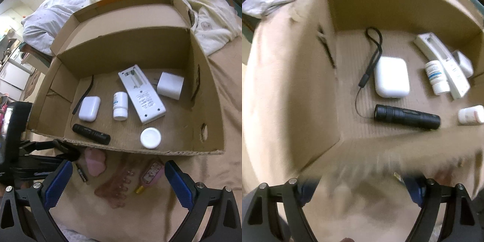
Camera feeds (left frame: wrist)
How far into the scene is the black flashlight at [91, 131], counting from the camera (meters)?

0.210 m

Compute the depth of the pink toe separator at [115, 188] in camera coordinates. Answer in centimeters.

17.2 cm

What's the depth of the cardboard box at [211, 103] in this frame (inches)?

3.7 in

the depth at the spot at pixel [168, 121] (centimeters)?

18.4 cm

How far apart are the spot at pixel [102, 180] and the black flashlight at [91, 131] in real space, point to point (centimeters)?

9.3 cm

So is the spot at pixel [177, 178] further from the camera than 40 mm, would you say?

yes

